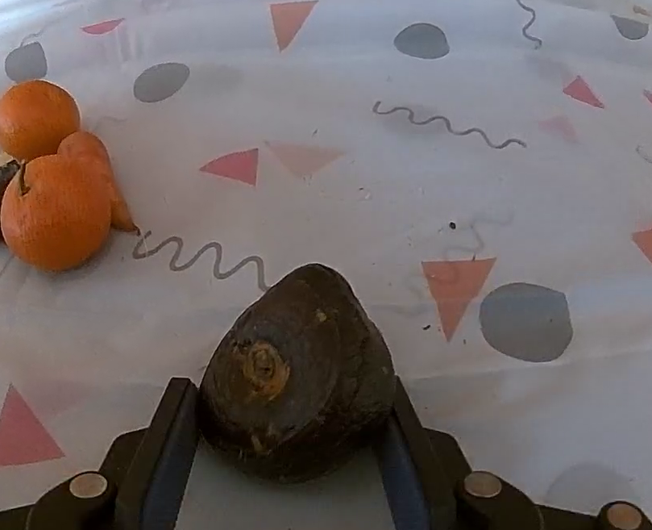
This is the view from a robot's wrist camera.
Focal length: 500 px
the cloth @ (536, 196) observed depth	6.8 in
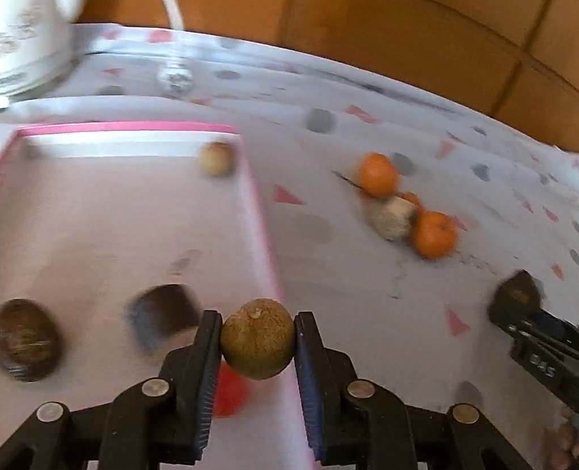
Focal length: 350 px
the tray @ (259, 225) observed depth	8.0 in
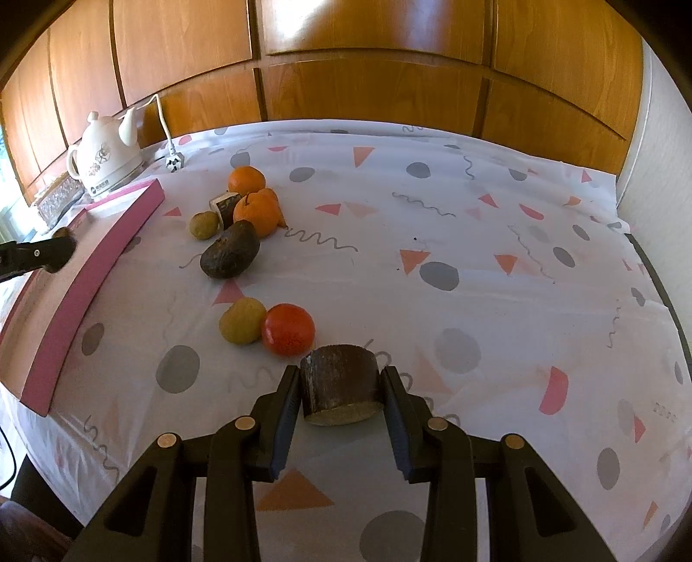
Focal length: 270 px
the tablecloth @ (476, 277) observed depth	7.1 in
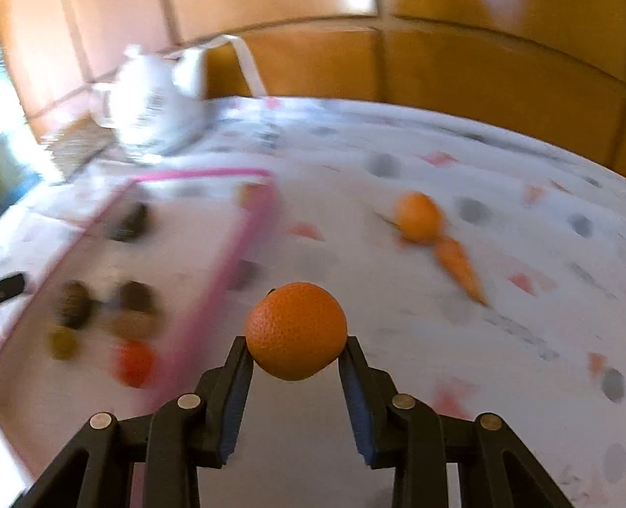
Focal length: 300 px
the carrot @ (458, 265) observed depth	7.7 in
